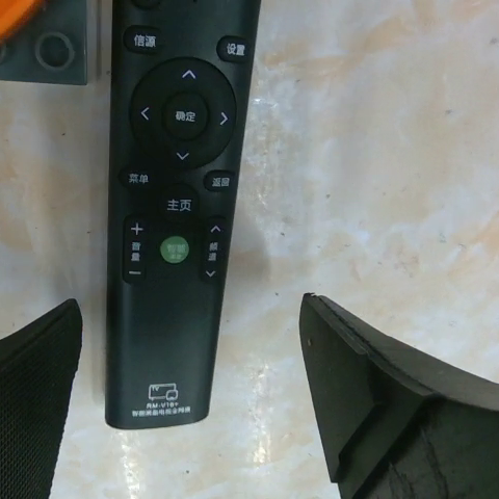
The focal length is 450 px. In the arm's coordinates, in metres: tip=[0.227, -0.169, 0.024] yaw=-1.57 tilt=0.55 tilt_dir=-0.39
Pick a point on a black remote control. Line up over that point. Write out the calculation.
Black remote control: at (184, 41)
Going straight down, the gripper lands at: (196, 307)
Gap right in the picture ≈ -0.005 m
Gap up in the picture ≈ 0.081 m
Picture right, in the arm's axes = (cos(yaw), sin(yaw)) = (cos(-1.57), sin(-1.57)) = (0.001, -1.000)
Picture up, in the arm's axes = (-sin(yaw), cos(yaw)) = (1.000, 0.001)
Move = gap right * picture right + gap up * picture up = -0.005 * (0.001, -1.000) + 0.081 * (1.000, 0.001) = (0.081, 0.005) m
Goal = tip + move = (0.227, -0.169) + (0.081, 0.005) = (0.308, -0.164) m
Length of the move = sqrt(0.081^2 + 0.005^2) = 0.081 m
Lined up to begin with (within 0.02 m)? 0.081 >= 0.02, so no
